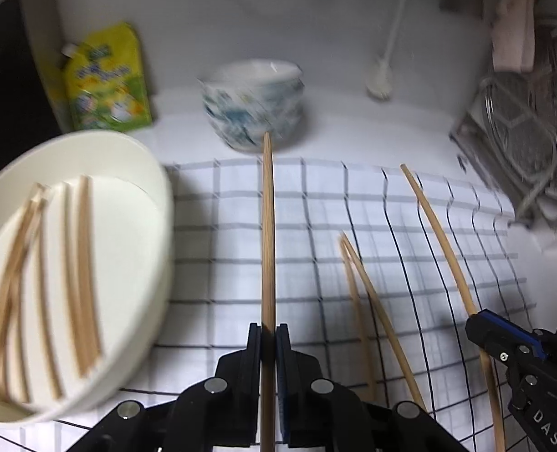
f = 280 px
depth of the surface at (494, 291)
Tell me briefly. From where the picture was taken, the surface at (494, 291) is about 258 mm away.
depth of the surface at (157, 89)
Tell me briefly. From where the picture was taken, the surface at (157, 89) is about 371 mm away.
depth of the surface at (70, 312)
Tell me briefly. From where the picture was taken, the surface at (70, 312) is about 178 mm away.
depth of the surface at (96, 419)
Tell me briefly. From where the picture was taken, the surface at (96, 419) is about 148 mm away.
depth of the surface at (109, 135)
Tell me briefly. From where the picture was taken, the surface at (109, 135) is about 237 mm away.
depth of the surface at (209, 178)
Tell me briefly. From where the picture was taken, the surface at (209, 178) is about 298 mm away.
